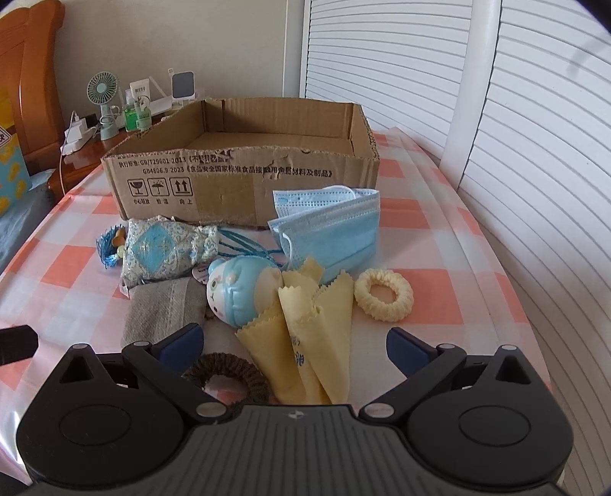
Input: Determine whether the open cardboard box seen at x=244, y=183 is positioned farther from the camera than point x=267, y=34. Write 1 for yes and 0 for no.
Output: 0
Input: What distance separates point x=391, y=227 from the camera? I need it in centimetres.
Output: 26.3cm.
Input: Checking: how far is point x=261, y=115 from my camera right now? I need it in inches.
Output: 15.8in.
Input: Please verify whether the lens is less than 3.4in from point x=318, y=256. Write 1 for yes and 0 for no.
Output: 0
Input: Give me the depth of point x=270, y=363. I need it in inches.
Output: 5.9in.
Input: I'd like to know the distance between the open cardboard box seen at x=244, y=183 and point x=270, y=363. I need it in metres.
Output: 0.142m.
